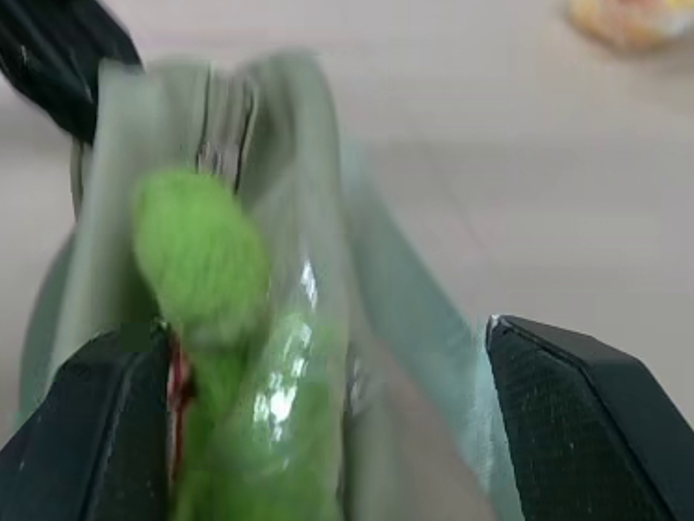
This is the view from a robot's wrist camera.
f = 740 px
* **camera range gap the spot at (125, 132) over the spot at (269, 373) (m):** 0.036
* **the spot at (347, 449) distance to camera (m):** 0.100
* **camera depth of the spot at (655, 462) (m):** 0.069
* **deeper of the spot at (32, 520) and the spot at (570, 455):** spot at (570, 455)
